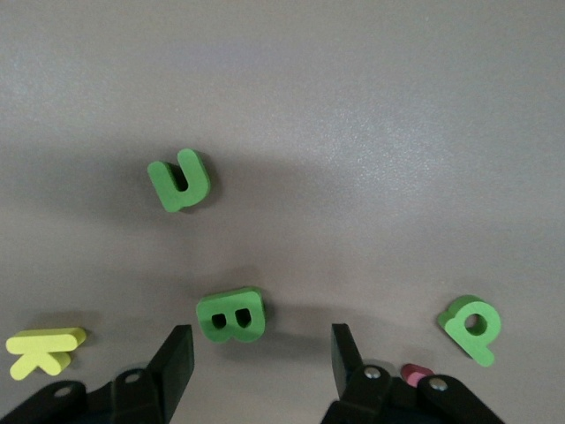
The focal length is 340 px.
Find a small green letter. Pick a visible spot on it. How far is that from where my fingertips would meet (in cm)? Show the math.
Where the fingertips would meet: at (261, 337), depth ≈ 16.4 cm
Small green letter: at (473, 339), depth ≈ 16.4 cm
Ahead = object depth - fingertip depth = 16.4 - 16.4 = 0.0 cm
Right of the fingertips ≈ 10.3 cm
Down from the fingertips ≈ 0.2 cm
Straight-line distance = sqrt(ahead^2 + right^2 + down^2) = sqrt(0.0^2 + 10.3^2 + 0.2^2) = 10.3 cm
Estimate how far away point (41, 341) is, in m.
0.160
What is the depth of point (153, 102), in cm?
15.4
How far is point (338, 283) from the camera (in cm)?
16.7
